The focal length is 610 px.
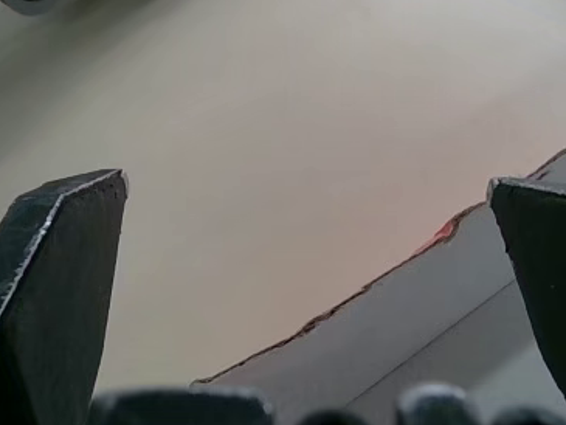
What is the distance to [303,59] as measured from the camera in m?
0.297

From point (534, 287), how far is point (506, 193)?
0.60 inches

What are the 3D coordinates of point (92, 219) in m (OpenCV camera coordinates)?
(-0.027, 0.001, 0.085)

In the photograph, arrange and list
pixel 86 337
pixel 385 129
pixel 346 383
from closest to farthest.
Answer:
pixel 86 337 → pixel 346 383 → pixel 385 129

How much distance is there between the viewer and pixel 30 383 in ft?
0.205

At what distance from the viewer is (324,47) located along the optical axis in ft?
0.981

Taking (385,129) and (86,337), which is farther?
(385,129)

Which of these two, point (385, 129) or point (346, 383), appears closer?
point (346, 383)

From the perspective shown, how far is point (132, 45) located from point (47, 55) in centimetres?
5.2

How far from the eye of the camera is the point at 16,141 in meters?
0.303

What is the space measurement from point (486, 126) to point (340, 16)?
0.336 ft

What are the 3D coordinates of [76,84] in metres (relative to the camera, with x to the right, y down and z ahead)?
(-0.110, -0.068, 0.317)

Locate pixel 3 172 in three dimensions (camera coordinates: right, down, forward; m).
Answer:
(-0.136, -0.019, 0.293)

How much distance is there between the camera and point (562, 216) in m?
0.083

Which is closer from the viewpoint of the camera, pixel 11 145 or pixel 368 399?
pixel 368 399

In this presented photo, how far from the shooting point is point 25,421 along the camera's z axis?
0.206ft

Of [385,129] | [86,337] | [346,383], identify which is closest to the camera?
[86,337]

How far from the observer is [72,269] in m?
0.075

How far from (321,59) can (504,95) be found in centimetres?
8.6

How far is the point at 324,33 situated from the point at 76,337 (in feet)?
0.840

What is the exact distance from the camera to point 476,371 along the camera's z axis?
0.655ft

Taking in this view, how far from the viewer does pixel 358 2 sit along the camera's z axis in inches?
12.33
